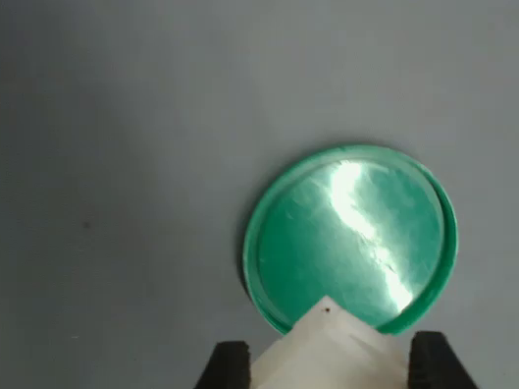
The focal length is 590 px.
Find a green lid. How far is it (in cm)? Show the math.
Position in the image: (354, 226)
Edges: (245, 239), (456, 239)
Apparent span = 456 - 245 = 211 px
Actual span: about 8.5 cm
Distance = focal length * actual span / apparent span = 590 * 8.5 / 211 = 23.8 cm
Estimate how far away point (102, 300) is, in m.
0.230
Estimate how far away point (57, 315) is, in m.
0.229
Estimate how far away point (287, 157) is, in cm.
22.4
